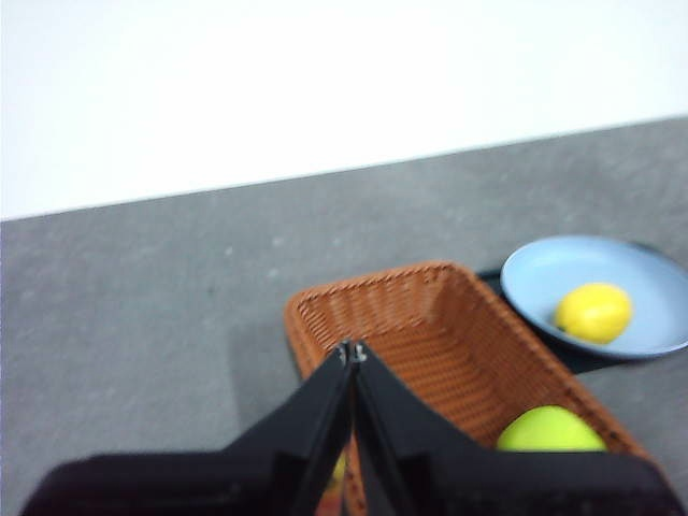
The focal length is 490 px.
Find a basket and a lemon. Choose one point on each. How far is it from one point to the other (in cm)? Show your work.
Basket: pixel (419, 323), depth ≈ 50.6 cm
Lemon: pixel (592, 311), depth ≈ 46.4 cm
Gap in the image plane ≈ 15.8 cm
Depth gap = 50.6 - 46.4 = 4.2 cm
Distance = √(gap in the image plane² + depth gap²) = √(15.8² + 4.2²) = 16.3 cm
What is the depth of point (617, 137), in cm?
90.9
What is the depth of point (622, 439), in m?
0.33
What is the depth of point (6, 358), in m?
0.49
